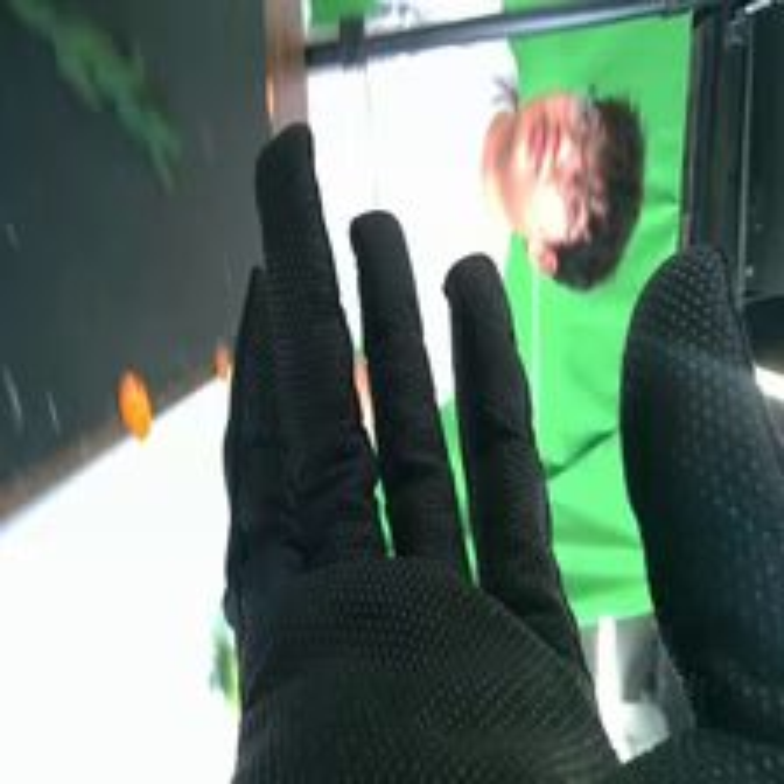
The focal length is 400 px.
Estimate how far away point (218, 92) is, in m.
0.275
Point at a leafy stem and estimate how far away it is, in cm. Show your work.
Location: (110, 78)
Endpoints: (82, 100), (135, 49)
Size in pixels = √((135 - 82)² + (100 - 49)²) = 74 px
True size ≈ 3.5 cm
Distance = focal length × true size / size in pixels = 400 × 3.5 / 74 = 18.9 cm
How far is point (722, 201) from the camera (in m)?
2.061
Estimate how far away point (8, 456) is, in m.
0.133
